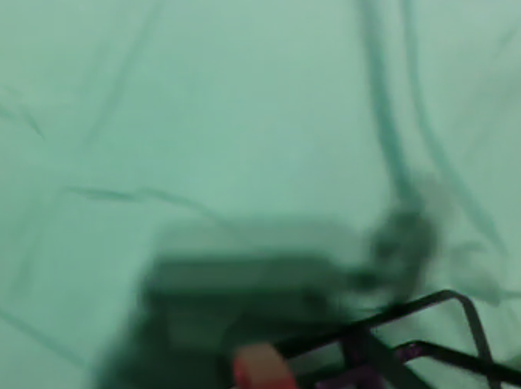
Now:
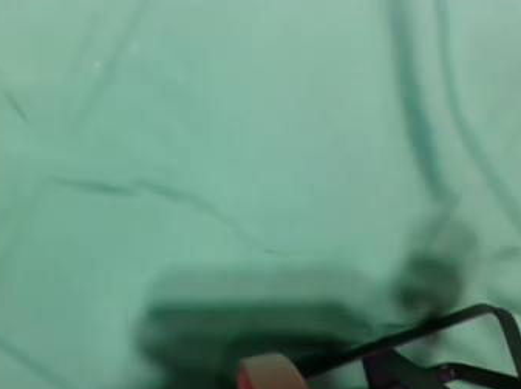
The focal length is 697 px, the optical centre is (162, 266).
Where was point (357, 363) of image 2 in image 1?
[334, 344]
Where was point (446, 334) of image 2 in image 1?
[411, 316]
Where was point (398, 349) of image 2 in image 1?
[371, 332]
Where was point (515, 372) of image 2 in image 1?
[476, 352]
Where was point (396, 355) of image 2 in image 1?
[370, 338]
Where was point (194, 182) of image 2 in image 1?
[191, 188]
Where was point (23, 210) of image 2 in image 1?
[42, 215]
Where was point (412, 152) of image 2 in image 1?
[383, 158]
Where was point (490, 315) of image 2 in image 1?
[454, 301]
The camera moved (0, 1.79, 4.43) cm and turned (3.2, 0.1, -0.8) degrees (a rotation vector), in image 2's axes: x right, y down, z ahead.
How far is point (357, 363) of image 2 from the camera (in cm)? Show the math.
Match in image 1: (334, 344)
Lens distortion: small
Without the rotation = (334, 344) rotated by (-3.2, -0.1, 0.8) degrees = (333, 386)
Shift in x = 333 - 357 = -24 px
Pixels from centre = 333 - 162 = 171 px
Depth = (focal length · move right - pixels from centre · move ahead) / shift = (697 · 0 - 171 · 4.43) / (-24) = (0 - 757.53) / (-24) = -757.53 / (-24) = 31.6 cm
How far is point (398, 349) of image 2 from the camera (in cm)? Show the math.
Match in image 1: (371, 332)
Lens distortion: small
Without the rotation = (371, 332) rotated by (-3.2, -0.1, 0.8) degrees = (370, 374)
Shift in x = 370 - 398 = -28 px
Pixels from centre = 370 - 162 = 208 px
Depth = (focal length · move right - pixels from centre · move ahead) / shift = (697 · 0 - 208 · 4.43) / (-28) = (0 - 921.44) / (-28) = -921.44 / (-28) = 32.9 cm
